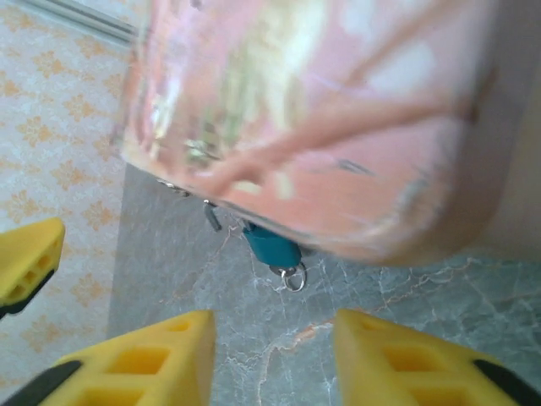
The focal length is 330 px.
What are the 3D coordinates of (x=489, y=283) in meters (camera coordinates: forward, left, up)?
(0.104, -0.068, -0.027)

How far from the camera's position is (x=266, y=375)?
7.48 inches

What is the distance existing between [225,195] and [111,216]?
66.5cm

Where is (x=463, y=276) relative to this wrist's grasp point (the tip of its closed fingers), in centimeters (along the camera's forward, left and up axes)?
(1.7, -6.4, 1.0)

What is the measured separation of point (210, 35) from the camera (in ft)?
0.321

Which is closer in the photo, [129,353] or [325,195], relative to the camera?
[325,195]

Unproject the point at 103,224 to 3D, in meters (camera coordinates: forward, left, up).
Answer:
(0.649, 0.337, -0.048)

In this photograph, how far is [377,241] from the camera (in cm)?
4.1

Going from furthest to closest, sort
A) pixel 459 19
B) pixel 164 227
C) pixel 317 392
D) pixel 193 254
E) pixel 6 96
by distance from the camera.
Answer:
pixel 6 96, pixel 164 227, pixel 193 254, pixel 317 392, pixel 459 19

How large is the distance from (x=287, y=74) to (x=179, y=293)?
0.296m

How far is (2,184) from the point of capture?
56.8 cm

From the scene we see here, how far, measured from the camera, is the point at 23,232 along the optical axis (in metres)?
0.245

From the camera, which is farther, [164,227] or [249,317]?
[164,227]

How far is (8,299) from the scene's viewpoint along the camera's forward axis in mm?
223

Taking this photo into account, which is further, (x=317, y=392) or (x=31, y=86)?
(x=31, y=86)

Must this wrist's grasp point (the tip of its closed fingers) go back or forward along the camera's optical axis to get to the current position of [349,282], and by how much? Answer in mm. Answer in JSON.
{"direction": "forward", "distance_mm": 57}

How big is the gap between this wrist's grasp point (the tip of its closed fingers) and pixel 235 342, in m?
0.146

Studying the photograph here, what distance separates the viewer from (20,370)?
540mm

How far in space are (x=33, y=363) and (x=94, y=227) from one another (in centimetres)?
24.5

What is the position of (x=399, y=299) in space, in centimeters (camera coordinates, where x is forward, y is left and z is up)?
(12.9, -4.9, -3.9)

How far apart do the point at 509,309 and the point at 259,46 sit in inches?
4.07

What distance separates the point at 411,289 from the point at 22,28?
815mm

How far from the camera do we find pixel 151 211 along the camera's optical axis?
444mm

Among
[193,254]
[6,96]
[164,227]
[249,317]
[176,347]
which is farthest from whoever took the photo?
[6,96]

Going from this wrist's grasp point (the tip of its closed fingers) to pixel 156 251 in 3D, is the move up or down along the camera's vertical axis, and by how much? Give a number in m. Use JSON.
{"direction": "down", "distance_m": 0.027}

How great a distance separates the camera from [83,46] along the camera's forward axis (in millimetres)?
684

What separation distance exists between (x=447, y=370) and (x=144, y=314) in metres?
0.406
